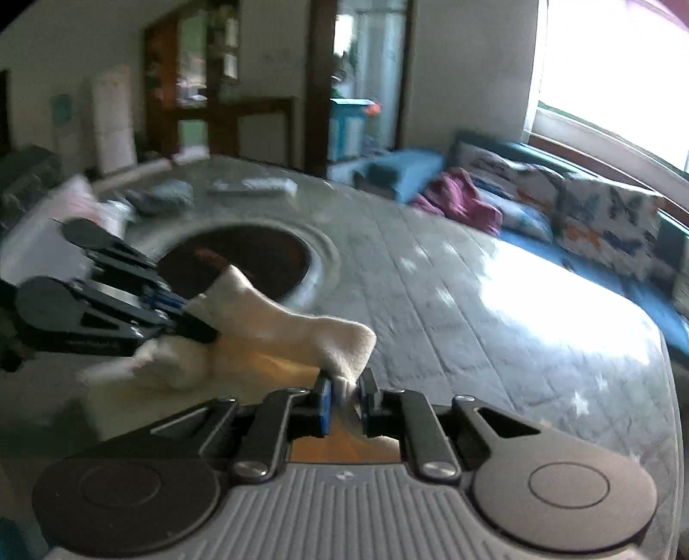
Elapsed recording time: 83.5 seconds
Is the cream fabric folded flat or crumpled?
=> The cream fabric is crumpled.
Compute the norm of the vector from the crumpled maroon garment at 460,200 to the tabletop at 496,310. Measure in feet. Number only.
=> 3.6
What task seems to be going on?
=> Handling a piece of fabric with grippers
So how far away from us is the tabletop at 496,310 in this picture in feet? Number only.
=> 1.2
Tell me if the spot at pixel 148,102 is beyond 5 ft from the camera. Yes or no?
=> yes
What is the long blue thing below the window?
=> A sofa
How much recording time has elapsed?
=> The elapsed recording time is 83.5 seconds.
